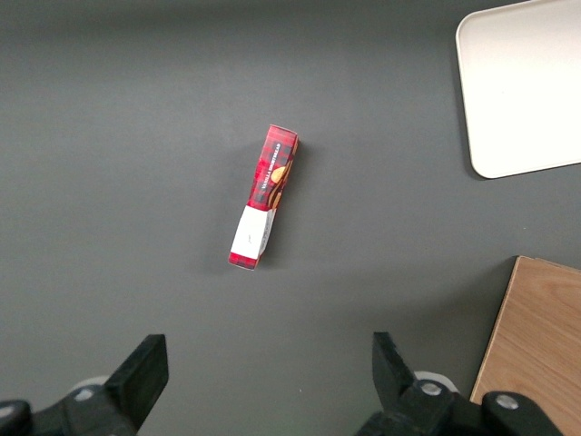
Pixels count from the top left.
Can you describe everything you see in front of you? A slim red and white package lies on a plain dark grey surface. A pale, rounded-corner tray-like object is partly visible at the upper right, and a wooden piece with visible grain is at the lower right. Two black gripper fingers reach in from the bottom edge.
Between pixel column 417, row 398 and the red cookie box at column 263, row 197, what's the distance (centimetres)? approximately 44.3 centimetres
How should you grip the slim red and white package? Gently, across its narrow sides.
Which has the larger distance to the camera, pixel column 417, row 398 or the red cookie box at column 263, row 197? the red cookie box at column 263, row 197
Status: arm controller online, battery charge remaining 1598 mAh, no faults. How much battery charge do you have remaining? I have 1598 mAh of battery charge remaining.
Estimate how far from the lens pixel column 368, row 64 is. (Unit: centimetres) approximately 57.7 centimetres
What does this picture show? It shows a robot gripper above a grey surface holding a slim red and white package, with a pale tray-like object and a wooden piece at the right side.
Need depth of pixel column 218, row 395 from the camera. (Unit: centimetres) approximately 65.5 centimetres
